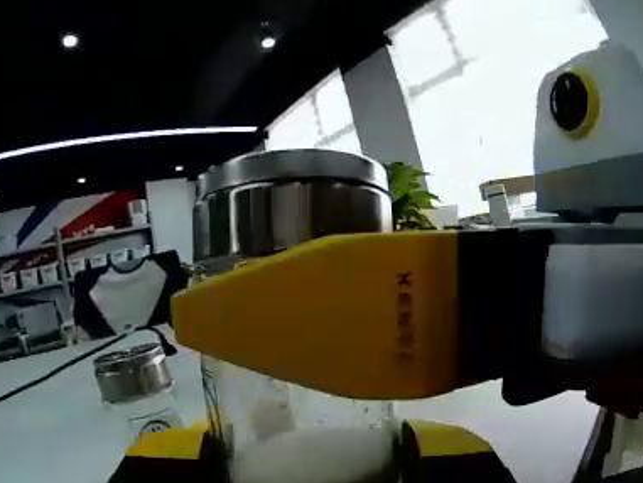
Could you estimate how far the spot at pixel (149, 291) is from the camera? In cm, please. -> 115.6cm
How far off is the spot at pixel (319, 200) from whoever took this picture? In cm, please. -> 7.4cm
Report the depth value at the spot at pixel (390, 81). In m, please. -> 2.767m
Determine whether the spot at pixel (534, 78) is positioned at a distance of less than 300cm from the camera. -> yes
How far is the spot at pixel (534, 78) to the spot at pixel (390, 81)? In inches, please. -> 49.1in
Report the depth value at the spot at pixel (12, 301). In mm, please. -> 3385mm
